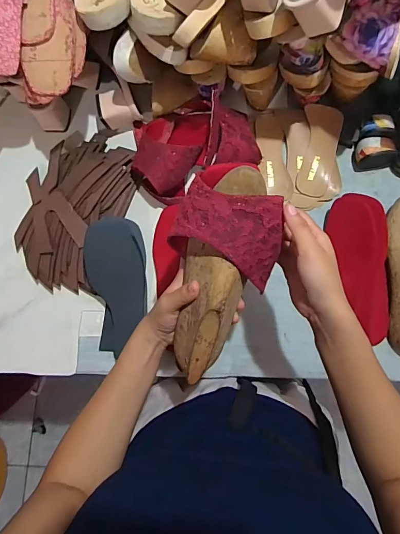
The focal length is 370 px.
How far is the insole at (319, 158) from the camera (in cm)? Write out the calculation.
Edges: (328, 106), (317, 199)
True size: about 16.0 cm
Size in pixels = sqrt((328 - 317)^2 + (199 - 106)^2) = 94 px
Distance from the camera = focal length * true size / size in pixels = 370 * 16.0 / 94 = 63.0 cm
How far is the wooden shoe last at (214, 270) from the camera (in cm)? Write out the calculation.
Edges: (241, 164), (190, 385)
True size: about 23.5 cm
Size in pixels = sqrt((241 - 190)^2 + (385 - 164)^2) = 227 px
Distance from the camera = focal length * true size / size in pixels = 370 * 23.5 / 227 = 38.3 cm
